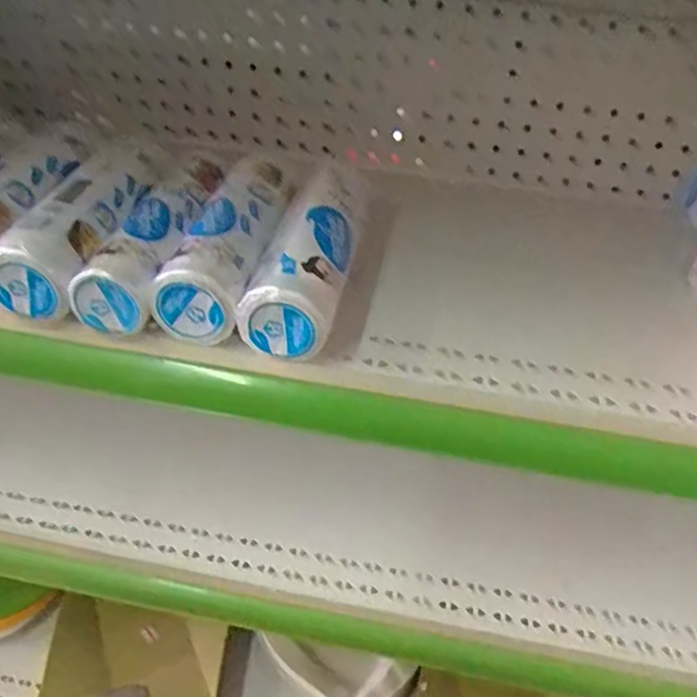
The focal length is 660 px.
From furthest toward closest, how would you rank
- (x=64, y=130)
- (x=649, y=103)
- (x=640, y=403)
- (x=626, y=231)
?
(x=626, y=231) > (x=649, y=103) > (x=64, y=130) > (x=640, y=403)

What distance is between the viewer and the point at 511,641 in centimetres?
57.2

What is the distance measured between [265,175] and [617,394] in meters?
0.307

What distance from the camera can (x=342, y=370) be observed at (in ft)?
1.426

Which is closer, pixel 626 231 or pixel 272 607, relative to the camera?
pixel 272 607

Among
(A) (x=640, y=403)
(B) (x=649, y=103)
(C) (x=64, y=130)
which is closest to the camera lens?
(A) (x=640, y=403)

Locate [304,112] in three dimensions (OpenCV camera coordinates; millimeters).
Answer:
(-45, -241, 676)

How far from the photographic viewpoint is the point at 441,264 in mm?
674

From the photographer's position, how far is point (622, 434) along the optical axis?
414mm

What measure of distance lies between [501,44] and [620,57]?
0.106 metres

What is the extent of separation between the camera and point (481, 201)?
0.654 m

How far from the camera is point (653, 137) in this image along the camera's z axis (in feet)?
2.073

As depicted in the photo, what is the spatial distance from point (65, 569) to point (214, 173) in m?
0.401

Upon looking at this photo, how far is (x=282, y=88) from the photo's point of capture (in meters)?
0.673

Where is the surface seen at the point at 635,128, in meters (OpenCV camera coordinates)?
(0.273, -0.209, 0.629)

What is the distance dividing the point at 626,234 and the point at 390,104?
0.281 meters

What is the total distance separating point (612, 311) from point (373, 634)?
0.432 m

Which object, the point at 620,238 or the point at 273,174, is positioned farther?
the point at 620,238

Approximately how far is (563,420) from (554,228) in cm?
34.3

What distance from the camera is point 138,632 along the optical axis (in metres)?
0.900

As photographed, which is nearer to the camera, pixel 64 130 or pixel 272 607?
pixel 64 130

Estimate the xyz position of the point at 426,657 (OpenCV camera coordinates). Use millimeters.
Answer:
(71, 280, 599)

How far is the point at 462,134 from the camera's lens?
67.1cm
